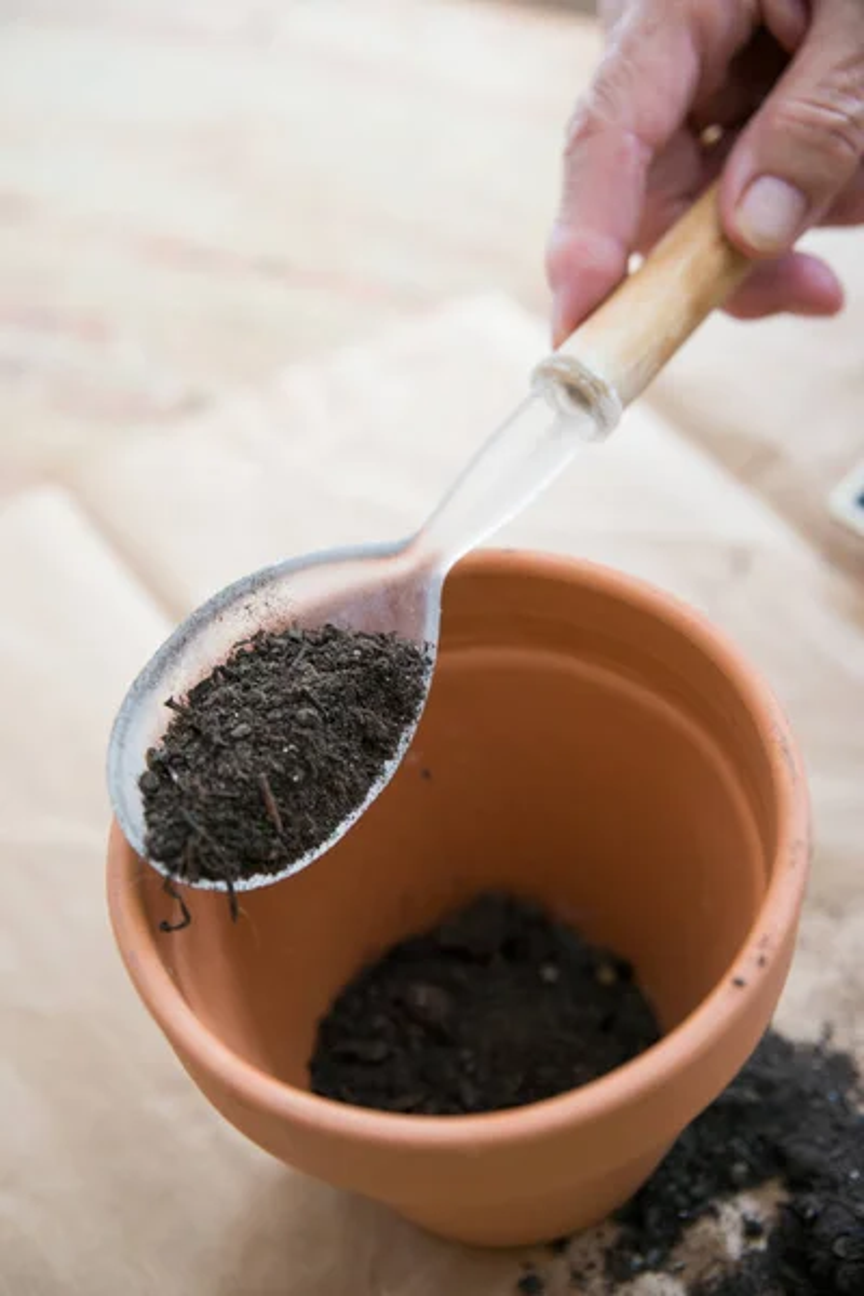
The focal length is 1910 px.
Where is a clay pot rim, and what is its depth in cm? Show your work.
Location: (601, 1087)
Endpoints: (232, 1087), (802, 763)
Span in the image = √((802 - 232)² + (1087 - 763)²) = 656 px
Real span ≈ 10.5 cm
Distance = focal length · real span / span in the image = 1910 · 10.5 / 656 = 30.6 cm
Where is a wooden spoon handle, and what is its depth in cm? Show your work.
Location: (655, 307)
Endpoints: (577, 387), (722, 230)
Span in the image = √((722 - 577)² + (387 - 230)²) = 214 px
Real span ≈ 4.1 cm
Distance = focal length · real span / span in the image = 1910 · 4.1 / 214 = 36.6 cm
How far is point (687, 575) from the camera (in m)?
0.476
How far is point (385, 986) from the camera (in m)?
0.404
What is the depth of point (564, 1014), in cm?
39.2
